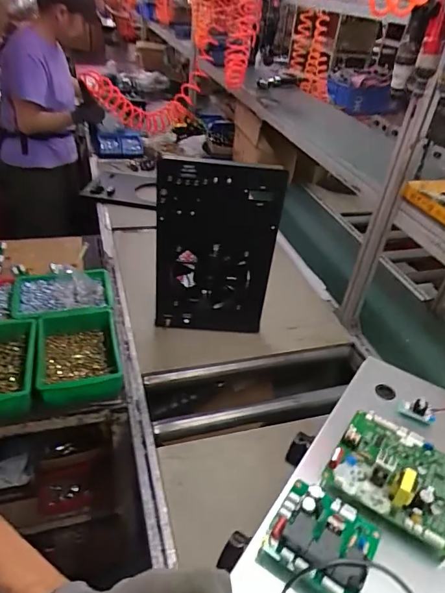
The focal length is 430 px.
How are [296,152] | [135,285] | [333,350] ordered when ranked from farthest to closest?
[296,152]
[135,285]
[333,350]

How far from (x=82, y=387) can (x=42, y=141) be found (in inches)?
45.98

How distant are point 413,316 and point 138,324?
86.3 centimetres

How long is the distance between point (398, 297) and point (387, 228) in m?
0.339

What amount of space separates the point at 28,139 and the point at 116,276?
721 mm

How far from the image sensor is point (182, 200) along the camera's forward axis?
0.954 meters

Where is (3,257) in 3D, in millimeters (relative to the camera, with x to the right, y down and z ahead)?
(-639, -114, 1268)

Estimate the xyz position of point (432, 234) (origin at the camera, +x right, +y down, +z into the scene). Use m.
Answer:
(0.502, -0.148, 1.036)

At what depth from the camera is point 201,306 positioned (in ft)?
3.828

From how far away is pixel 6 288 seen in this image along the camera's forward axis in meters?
1.149

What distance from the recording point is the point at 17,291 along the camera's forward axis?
1.143m

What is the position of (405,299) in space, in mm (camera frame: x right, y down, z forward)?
(588, 9, 1393)

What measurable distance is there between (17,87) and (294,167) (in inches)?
46.38

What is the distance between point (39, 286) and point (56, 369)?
268 mm

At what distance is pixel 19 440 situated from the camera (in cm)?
127.5

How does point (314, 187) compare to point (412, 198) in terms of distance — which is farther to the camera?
point (314, 187)

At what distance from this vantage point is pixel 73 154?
178.2 cm

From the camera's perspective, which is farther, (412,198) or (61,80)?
(61,80)

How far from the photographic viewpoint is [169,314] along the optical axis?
116.2 centimetres

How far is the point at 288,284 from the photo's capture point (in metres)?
1.374

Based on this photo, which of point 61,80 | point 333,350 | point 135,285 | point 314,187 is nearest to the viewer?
point 333,350

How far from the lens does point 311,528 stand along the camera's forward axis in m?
0.436

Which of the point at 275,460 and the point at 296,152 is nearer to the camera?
the point at 275,460
